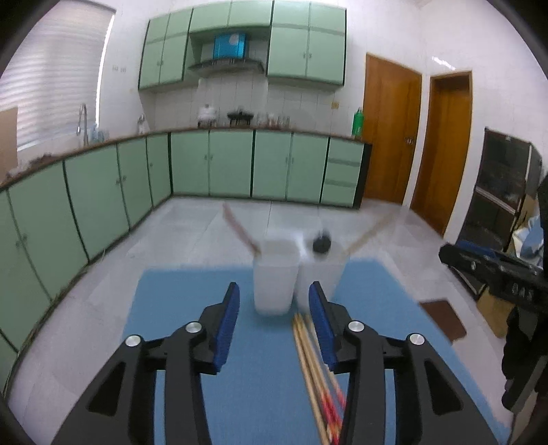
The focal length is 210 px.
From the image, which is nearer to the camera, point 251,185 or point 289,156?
point 289,156

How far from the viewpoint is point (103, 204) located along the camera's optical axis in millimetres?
1086

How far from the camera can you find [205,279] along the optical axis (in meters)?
0.415

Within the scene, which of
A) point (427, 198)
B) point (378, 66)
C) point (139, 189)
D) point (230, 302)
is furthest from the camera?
point (427, 198)

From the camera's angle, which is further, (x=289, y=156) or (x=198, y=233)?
(x=289, y=156)

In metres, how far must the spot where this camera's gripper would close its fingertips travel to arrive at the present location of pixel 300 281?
0.203

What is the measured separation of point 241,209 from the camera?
79.38 inches

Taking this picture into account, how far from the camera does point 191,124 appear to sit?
2.273 meters

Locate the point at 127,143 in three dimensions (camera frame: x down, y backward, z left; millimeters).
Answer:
(-696, -1238, 1137)

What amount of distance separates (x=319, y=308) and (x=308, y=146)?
2028 millimetres

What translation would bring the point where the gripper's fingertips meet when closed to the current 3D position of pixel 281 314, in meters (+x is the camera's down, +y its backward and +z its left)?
(0.110, -0.223, -0.014)

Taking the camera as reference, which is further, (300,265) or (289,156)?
(289,156)

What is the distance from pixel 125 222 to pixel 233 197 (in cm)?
116.7

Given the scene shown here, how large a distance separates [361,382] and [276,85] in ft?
8.721

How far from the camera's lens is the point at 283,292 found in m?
0.324

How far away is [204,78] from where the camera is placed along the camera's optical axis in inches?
78.08

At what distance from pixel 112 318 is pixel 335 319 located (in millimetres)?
1144

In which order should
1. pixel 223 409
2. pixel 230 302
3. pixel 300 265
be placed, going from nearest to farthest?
pixel 230 302, pixel 223 409, pixel 300 265

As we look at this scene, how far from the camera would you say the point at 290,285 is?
0.318 metres

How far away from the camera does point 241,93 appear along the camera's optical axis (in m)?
2.087

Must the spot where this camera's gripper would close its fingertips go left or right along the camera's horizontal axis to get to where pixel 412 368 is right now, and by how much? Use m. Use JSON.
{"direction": "right", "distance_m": 0.049}

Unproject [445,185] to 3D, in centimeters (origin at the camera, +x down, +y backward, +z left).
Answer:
(-58.1, -187.0, -208.9)

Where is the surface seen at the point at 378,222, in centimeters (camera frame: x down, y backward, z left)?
(-10.9, -200.4, -109.7)

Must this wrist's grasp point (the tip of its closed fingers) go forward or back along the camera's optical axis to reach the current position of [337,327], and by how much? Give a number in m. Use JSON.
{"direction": "back", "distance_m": 0.051}

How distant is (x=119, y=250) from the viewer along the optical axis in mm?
1246

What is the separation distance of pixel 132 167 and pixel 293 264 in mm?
1690

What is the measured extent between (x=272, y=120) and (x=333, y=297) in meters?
2.047
